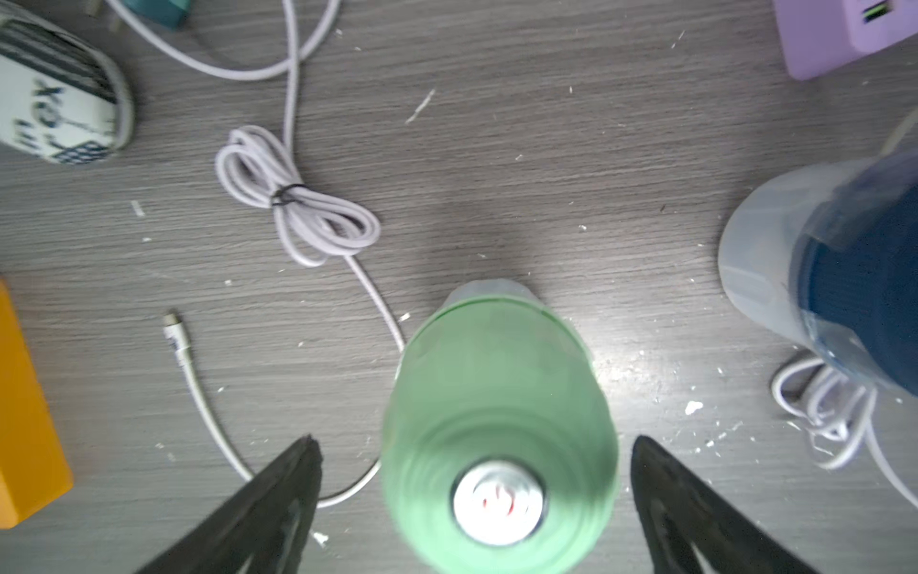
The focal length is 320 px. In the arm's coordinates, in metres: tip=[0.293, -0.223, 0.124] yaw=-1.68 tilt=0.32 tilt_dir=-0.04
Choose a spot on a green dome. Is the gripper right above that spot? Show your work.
Green dome: at (496, 422)
Going straight down, the gripper lands at: (467, 458)
Error right in the image ≈ 0.008 m
Error up in the image ≈ 0.015 m
Image right, in the arm's axes = (cos(yaw), sin(yaw)) = (cos(-1.68), sin(-1.68)) = (-0.109, -0.994)
Image up, in the arm's axes = (-sin(yaw), cos(yaw)) = (0.994, -0.109)
Move = error right × image right + error up × image up = 0.008 × (-0.109, -0.994) + 0.015 × (0.994, -0.109) = (0.014, -0.010) m
Goal = tip + move = (0.293, -0.223) + (0.014, -0.010) = (0.307, -0.233) m
Distance to move = √(0.014² + (-0.010)²) = 0.017 m
Lined up (within 0.02 m)? 0.017 < 0.02, so yes
